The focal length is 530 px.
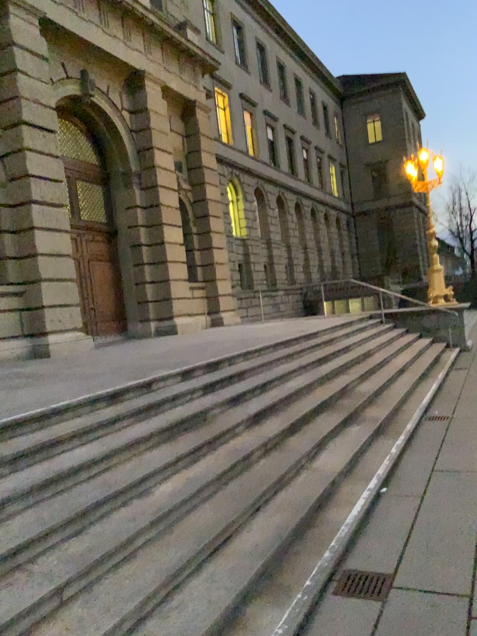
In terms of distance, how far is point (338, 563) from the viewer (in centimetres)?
340

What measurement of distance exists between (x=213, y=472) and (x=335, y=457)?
1381mm

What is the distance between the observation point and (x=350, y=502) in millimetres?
4227

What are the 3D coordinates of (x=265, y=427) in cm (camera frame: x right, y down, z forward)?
(26, 106, 483)

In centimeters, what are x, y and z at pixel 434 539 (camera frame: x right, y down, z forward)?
(135, 157, 363)

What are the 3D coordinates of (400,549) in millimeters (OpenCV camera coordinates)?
(1082, 1584, 3521)

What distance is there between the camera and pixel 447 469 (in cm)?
486

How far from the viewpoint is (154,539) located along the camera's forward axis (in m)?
3.12

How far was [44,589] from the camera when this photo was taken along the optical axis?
2.52 meters

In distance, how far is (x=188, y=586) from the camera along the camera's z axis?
277 centimetres

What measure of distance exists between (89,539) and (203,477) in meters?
1.03

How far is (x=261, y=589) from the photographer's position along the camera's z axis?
2973 millimetres

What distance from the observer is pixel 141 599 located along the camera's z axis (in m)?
2.56

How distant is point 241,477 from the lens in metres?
4.03
